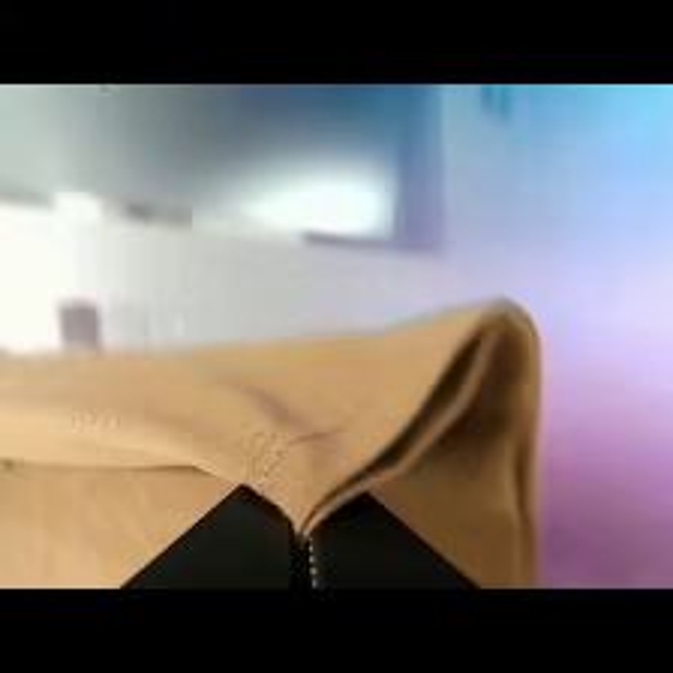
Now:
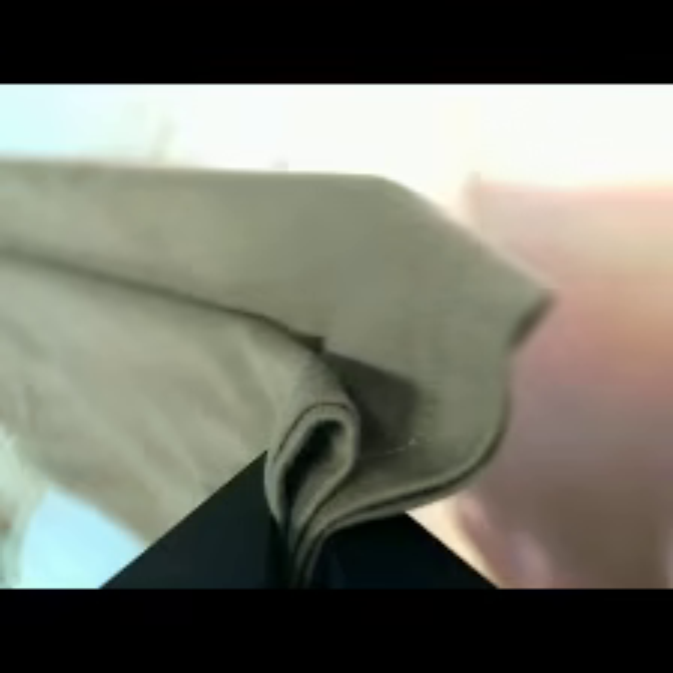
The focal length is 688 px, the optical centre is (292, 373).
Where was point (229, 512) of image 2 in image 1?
on the gripper
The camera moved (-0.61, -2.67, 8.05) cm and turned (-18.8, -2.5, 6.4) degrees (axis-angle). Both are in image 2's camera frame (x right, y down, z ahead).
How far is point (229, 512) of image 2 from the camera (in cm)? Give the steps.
Same point in image 1: it moves with the camera, so can't triangulate
Depth: about 14.7 cm
